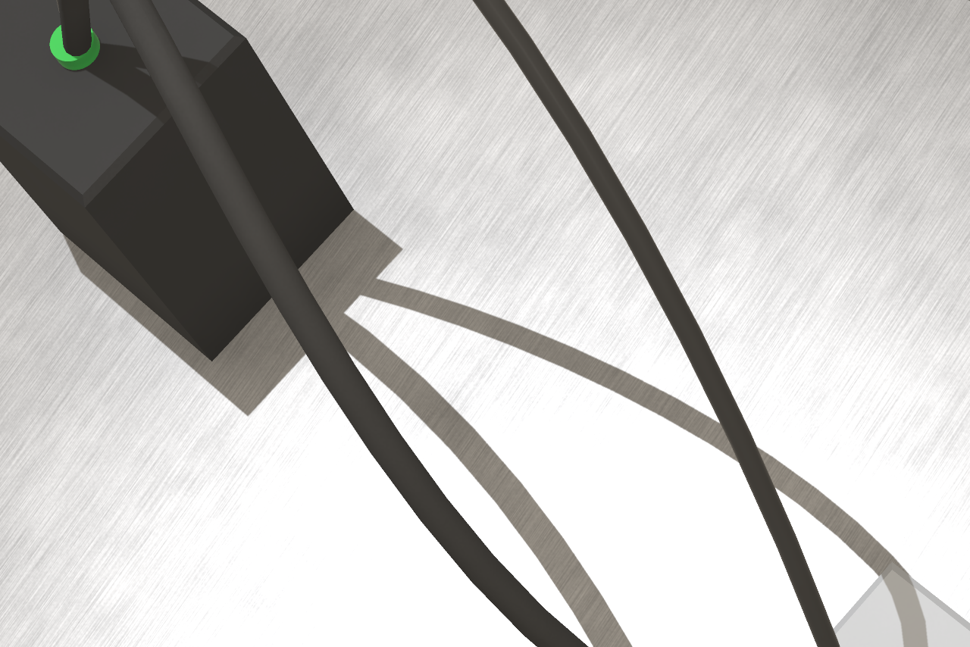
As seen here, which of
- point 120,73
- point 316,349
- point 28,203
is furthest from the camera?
point 28,203

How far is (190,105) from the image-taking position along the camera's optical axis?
599 mm

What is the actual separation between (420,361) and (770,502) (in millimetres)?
202

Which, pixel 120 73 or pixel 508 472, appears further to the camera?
pixel 508 472

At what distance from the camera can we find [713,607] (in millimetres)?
818

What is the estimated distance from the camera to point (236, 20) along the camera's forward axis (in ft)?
3.033

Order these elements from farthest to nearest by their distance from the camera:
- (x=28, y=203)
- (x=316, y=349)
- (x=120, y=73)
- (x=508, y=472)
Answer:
(x=28, y=203) > (x=508, y=472) > (x=120, y=73) > (x=316, y=349)

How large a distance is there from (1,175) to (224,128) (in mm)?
140

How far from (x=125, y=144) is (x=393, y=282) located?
0.403ft

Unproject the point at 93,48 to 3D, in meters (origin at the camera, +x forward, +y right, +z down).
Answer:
(0.791, -0.104, -0.073)

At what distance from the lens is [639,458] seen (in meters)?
0.839

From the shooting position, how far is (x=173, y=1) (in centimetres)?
79.5

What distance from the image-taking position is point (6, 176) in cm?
92.1

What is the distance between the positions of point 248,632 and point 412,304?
10.8cm

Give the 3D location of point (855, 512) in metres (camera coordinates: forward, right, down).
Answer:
(0.819, 0.103, 0.052)

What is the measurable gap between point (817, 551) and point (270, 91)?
0.197m

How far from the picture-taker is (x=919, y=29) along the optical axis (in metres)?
0.871

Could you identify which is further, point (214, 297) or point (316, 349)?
point (214, 297)

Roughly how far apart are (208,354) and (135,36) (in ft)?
0.908

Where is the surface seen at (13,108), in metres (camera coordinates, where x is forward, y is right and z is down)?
(0.793, -0.126, -0.058)

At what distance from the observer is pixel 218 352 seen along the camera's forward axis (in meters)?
0.878

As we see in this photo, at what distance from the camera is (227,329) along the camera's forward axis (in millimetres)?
874

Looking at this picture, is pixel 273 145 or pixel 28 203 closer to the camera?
pixel 273 145
